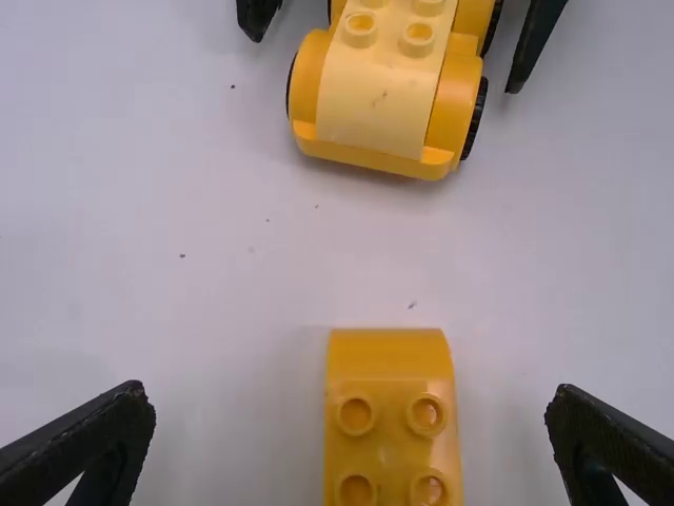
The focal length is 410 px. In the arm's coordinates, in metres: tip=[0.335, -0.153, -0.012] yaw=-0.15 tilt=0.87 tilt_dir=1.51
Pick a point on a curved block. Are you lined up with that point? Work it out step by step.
Curved block: pixel (389, 364)
Going straight down, the gripper lands at: (348, 406)
Offset right in the image ≈ 0.010 m
Offset up in the image ≈ 0.010 m
Image right, in the arm's axes = (cos(yaw), sin(yaw)) = (cos(-0.15), sin(-0.15)) = (0.989, -0.149)
Image up, in the arm's axes = (-sin(yaw), cos(yaw)) = (0.149, 0.989)
Move = offset right × image right + offset up × image up = 0.010 × (0.989, -0.149) + 0.010 × (0.149, 0.989) = (0.011, 0.008) m
Goal = tip + move = (0.335, -0.153) + (0.011, 0.008) = (0.346, -0.145) m
Length of the move = √(0.011² + 0.008²) = 0.014 m
Lined up (within 0.02 m)? 0.014 < 0.02, so yes
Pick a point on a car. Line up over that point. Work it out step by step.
Car: pixel (384, 96)
Going straight down, the gripper lands at: (348, 406)
Offset right in the image ≈ 0.012 m
Offset up in the image ≈ 0.081 m
Image right, in the arm's axes = (cos(yaw), sin(yaw)) = (cos(-0.15), sin(-0.15)) = (0.989, -0.149)
Image up, in the arm's axes = (-sin(yaw), cos(yaw)) = (0.149, 0.989)
Move = offset right × image right + offset up × image up = 0.012 × (0.989, -0.149) + 0.081 × (0.149, 0.989) = (0.024, 0.078) m
Goal = tip + move = (0.335, -0.153) + (0.024, 0.078) = (0.359, -0.075) m
Length of the move = √(0.024² + 0.078²) = 0.082 m
Already lined up (within 0.02 m)? 0.082 ≥ 0.02, so no
